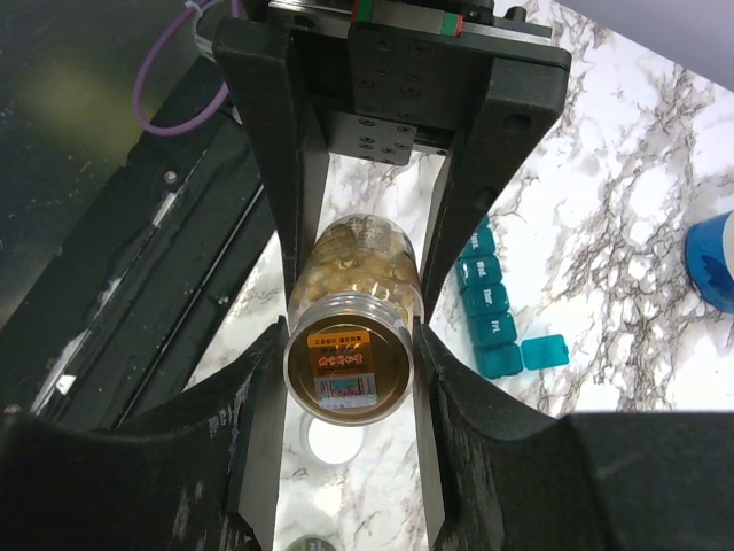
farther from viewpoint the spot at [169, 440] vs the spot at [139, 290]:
spot at [139, 290]
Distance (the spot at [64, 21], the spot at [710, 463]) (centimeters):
61.2
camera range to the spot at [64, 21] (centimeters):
45.9
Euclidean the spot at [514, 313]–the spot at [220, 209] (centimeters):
30.7
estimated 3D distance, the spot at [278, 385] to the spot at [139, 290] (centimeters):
33.3
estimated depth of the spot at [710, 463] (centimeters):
3.1
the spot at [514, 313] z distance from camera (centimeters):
45.0
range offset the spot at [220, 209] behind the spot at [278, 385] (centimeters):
30.8
